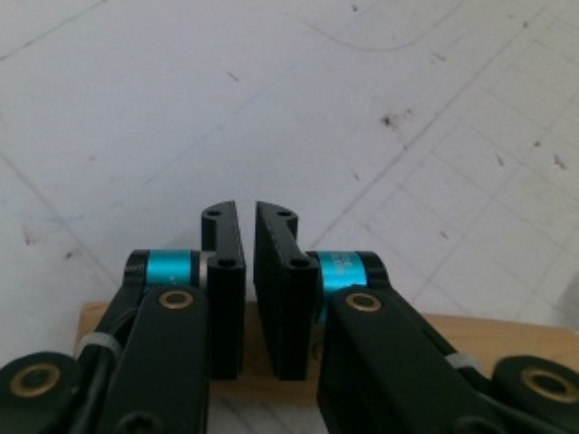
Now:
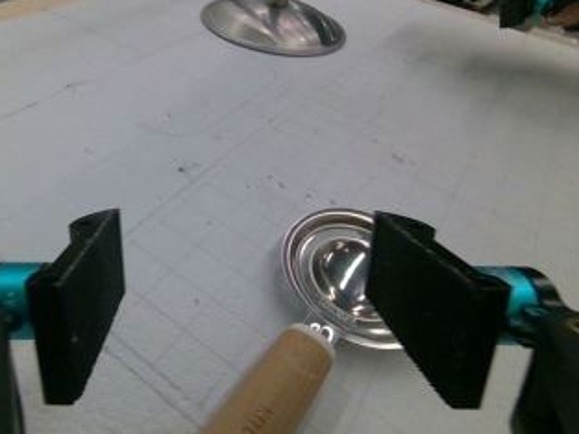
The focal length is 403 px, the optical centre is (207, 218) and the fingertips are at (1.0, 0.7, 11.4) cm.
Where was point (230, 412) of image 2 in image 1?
out of view
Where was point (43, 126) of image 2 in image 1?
[158, 25]
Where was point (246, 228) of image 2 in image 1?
[509, 249]
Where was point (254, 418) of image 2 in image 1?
out of view
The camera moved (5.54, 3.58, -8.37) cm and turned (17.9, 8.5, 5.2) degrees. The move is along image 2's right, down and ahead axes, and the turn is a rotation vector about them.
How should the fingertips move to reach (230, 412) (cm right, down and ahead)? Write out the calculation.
Same point in image 1: out of view, so can't triangulate
Depth ≈ 12.9 cm
Right of the camera = (x - centre x) * depth / focal length = (230 - 207) * 12.9 / 403 = 0.7 cm
Down from the camera = (y - centre y) * depth / focal length = (412 - 218) * 12.9 / 403 = 6.2 cm
From the fingertips = (right, down, depth) - fingertips = (0.7, 6.2, 12.9) - (1.0, 0.7, 11.4) = (-0.3, 5.5, 1.5) cm
Between the fingers? no
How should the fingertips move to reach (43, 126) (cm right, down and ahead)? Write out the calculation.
Same point in image 1: (158, 25)
Lens distortion: small
Without the rotation = (158, 25) rotated by (-17.9, -8.5, -5.2) degrees = (92, 168)
Parallax in x = 92 - 43 = 49 px
Pixels from centre = 92 - 207 = -115 px
Depth = (focal length * move right - pixels from centre * move ahead) / parallax = (403 * 5.54 - (-115) * (-8.37)) / 49 = (2232.62 - 962.55) / 49 = 1270.07 / 49 = 25.9 cm
Right of the camera = (x - centre x) * depth / focal length = (43 - 207) * 25.9 / 403 = -10.5 cm
Down from the camera = (y - centre y) * depth / focal length = (126 - 218) * 25.9 / 403 = -5.9 cm
From the fingertips = (right, down, depth) - fingertips = (-10.5, -5.9, 25.9) - (1.0, 0.7, 11.4) = (-11.5, -6.6, 14.5) cm
Between the fingers? no
